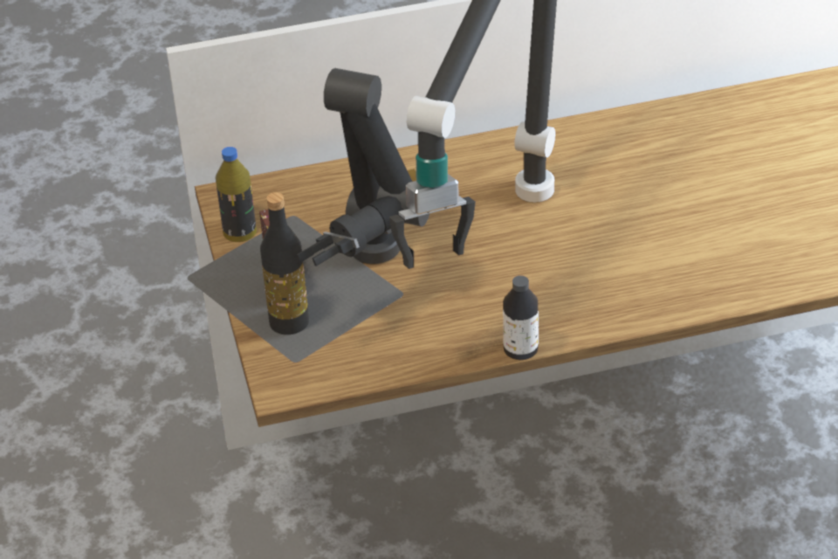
(1) Range to the point at (600, 307)?
a. 3.6 metres b. 5.9 metres c. 9.8 metres d. 2.2 metres
Solution: a.
(2) Which one is closer up, the point at (551, 375) or the bottle seen at (283, 272)?
a. the point at (551, 375) b. the bottle seen at (283, 272)
Solution: b.
(3) If I'm looking through this camera, how far away is the point at (186, 422)?
a. 4.6 metres b. 8.9 metres
Solution: a.
(4) distance from camera to the point at (531, 299)?
a. 2.4 metres b. 3.4 metres c. 4.9 metres d. 1.7 metres
Solution: b.
(5) I need to know if the point at (221, 189) is closer than 2 metres to the camera.
a. No b. Yes
Solution: a.
(6) Estimate the real-world distance between the point at (186, 422) and the bottle seen at (283, 272).
a. 0.6 metres b. 1.2 metres
Solution: b.
(7) Where along the depth axis is the point at (520, 135), counting from the camera?
a. 3.7 metres b. 7.6 metres
Solution: a.
(8) How far into the scene is the point at (274, 284), counting from the camera?
a. 3.5 metres b. 4.9 metres c. 2.5 metres
Solution: a.
